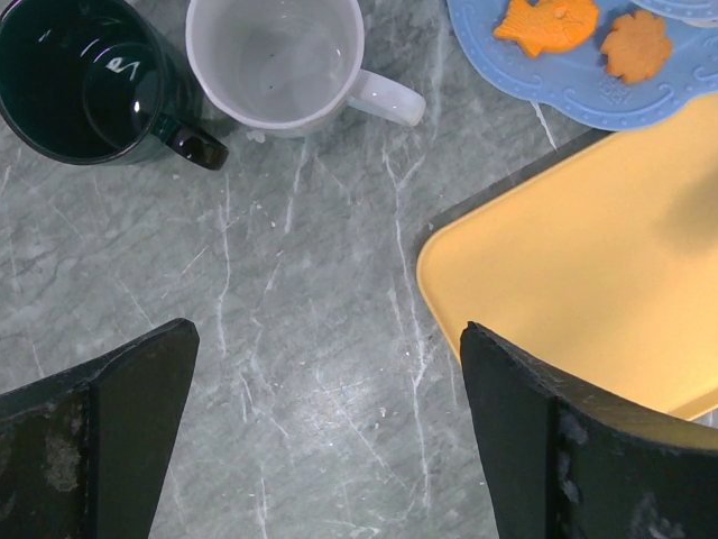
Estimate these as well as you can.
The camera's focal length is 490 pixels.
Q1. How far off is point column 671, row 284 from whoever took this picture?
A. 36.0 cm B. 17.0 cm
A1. A. 36.0 cm

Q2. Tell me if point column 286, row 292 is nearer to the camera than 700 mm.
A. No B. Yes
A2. B. Yes

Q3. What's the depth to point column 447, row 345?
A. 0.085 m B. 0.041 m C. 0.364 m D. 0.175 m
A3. C. 0.364 m

